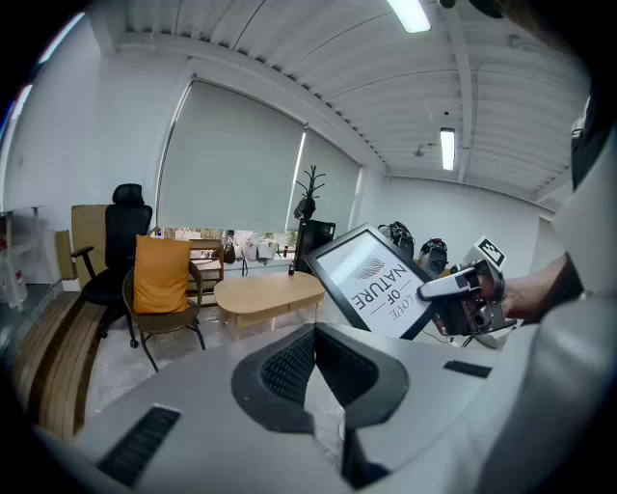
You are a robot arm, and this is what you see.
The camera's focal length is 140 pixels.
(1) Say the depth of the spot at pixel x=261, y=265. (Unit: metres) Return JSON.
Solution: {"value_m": 1.977}
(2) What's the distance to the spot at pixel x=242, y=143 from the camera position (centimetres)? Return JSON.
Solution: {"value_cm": 150.0}
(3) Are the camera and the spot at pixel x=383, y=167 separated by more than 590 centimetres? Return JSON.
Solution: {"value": false}
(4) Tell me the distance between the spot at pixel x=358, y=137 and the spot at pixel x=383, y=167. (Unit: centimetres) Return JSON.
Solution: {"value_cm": 135.4}
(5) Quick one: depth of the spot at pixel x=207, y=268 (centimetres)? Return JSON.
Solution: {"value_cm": 122.3}
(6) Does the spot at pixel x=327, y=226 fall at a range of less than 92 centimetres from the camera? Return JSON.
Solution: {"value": false}
